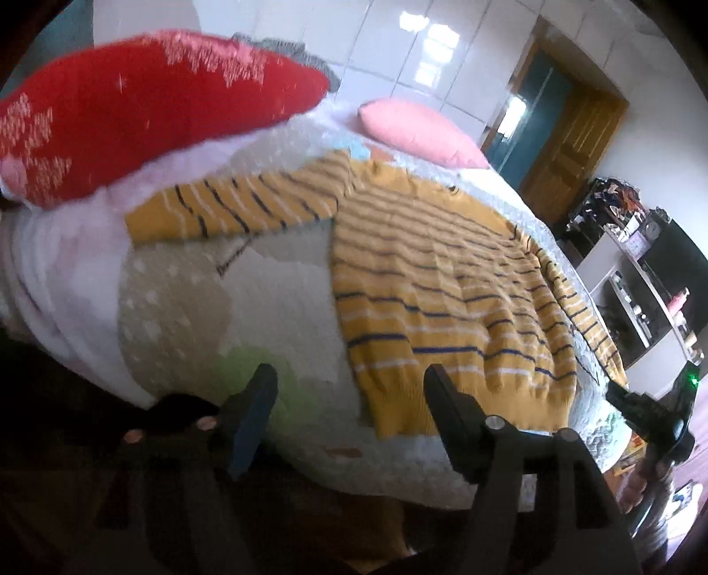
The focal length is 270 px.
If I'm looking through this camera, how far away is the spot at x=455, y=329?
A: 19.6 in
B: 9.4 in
B: 9.4 in

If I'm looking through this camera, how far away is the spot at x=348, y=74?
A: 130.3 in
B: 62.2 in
B: 62.2 in

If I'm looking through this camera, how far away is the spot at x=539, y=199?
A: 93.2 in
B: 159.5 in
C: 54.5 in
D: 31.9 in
A: 93.2 in

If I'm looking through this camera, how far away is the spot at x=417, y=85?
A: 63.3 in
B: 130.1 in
A: 63.3 in

